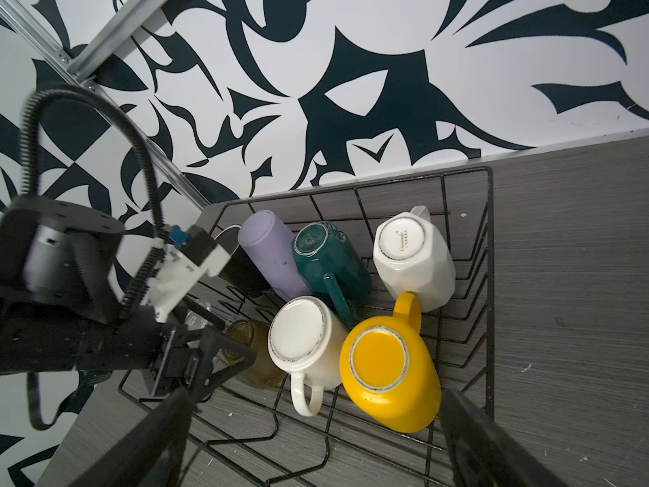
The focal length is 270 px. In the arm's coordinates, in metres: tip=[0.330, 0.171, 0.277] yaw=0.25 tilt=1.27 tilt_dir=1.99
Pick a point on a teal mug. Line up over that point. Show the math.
Teal mug: pixel (328, 261)
Where the gripper would land: (442, 477)
Error right in the picture ≈ -0.052 m
Error up in the picture ≈ 0.181 m
Picture right, in the arm's axes = (cos(yaw), sin(yaw)) = (cos(0.25), sin(0.25)) = (0.969, 0.247)
Picture up, in the arm's axes = (-sin(yaw), cos(yaw)) = (-0.247, 0.969)
Move = error right * picture right + error up * picture up = -0.052 * (0.969, 0.247) + 0.181 * (-0.247, 0.969) = (-0.095, 0.163) m
New position = tip + move = (0.330, 0.171) + (-0.095, 0.163) = (0.235, 0.334) m
Length of the move = sqrt((-0.095)^2 + 0.163^2) = 0.189 m
Lined up before moving (within 0.02 m)? 0.189 >= 0.02, so no
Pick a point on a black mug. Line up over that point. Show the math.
Black mug: pixel (240, 266)
Where the gripper would land: (442, 477)
Error right in the picture ≈ -0.210 m
Error up in the picture ≈ 0.247 m
Picture right, in the arm's axes = (cos(yaw), sin(yaw)) = (cos(0.25), sin(0.25)) = (0.969, 0.247)
Picture up, in the arm's axes = (-sin(yaw), cos(yaw)) = (-0.247, 0.969)
Move = error right * picture right + error up * picture up = -0.210 * (0.969, 0.247) + 0.247 * (-0.247, 0.969) = (-0.264, 0.187) m
New position = tip + move = (0.330, 0.171) + (-0.264, 0.187) = (0.066, 0.358) m
Length of the move = sqrt((-0.264)^2 + 0.187^2) = 0.324 m
Lined up before moving (within 0.02 m)? 0.324 >= 0.02, so no
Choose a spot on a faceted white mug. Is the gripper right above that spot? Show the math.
Faceted white mug: pixel (412, 257)
Where the gripper would land: (442, 477)
Error right in the picture ≈ 0.040 m (measured in the arm's xy plane; from this camera angle, the point appears left of the landing spot)
Error up in the picture ≈ 0.143 m
Picture right, in the arm's axes = (cos(yaw), sin(yaw)) = (cos(0.25), sin(0.25)) = (0.969, 0.247)
Picture up, in the arm's axes = (-sin(yaw), cos(yaw)) = (-0.247, 0.969)
Move = error right * picture right + error up * picture up = 0.040 * (0.969, 0.247) + 0.143 * (-0.247, 0.969) = (0.003, 0.148) m
New position = tip + move = (0.330, 0.171) + (0.003, 0.148) = (0.333, 0.319) m
Length of the move = sqrt(0.003^2 + 0.148^2) = 0.148 m
Lined up (within 0.02 m)? 0.148 >= 0.02, so no
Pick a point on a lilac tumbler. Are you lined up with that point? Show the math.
Lilac tumbler: pixel (269, 253)
Where the gripper would land: (442, 477)
Error right in the picture ≈ -0.130 m
Error up in the picture ≈ 0.217 m
Picture right, in the arm's axes = (cos(yaw), sin(yaw)) = (cos(0.25), sin(0.25)) = (0.969, 0.247)
Picture up, in the arm's axes = (-sin(yaw), cos(yaw)) = (-0.247, 0.969)
Move = error right * picture right + error up * picture up = -0.130 * (0.969, 0.247) + 0.217 * (-0.247, 0.969) = (-0.180, 0.178) m
New position = tip + move = (0.330, 0.171) + (-0.180, 0.178) = (0.150, 0.349) m
Length of the move = sqrt((-0.180)^2 + 0.178^2) = 0.253 m
Lined up (within 0.02 m)? 0.253 >= 0.02, so no
